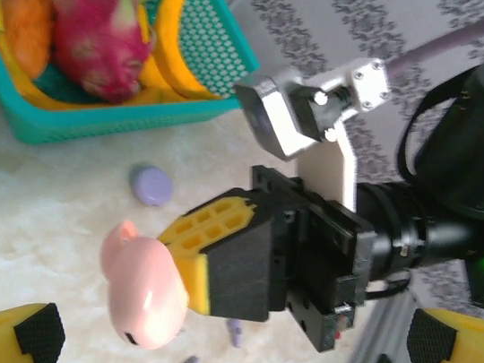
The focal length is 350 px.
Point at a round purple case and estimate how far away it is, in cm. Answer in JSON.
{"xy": [150, 183], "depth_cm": 41.5}
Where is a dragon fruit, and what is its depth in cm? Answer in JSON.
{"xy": [99, 36], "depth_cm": 35.7}
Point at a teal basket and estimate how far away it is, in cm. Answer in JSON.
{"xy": [130, 116], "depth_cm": 32.3}
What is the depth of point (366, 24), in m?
0.64
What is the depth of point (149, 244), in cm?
14.6
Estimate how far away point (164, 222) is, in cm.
42.8
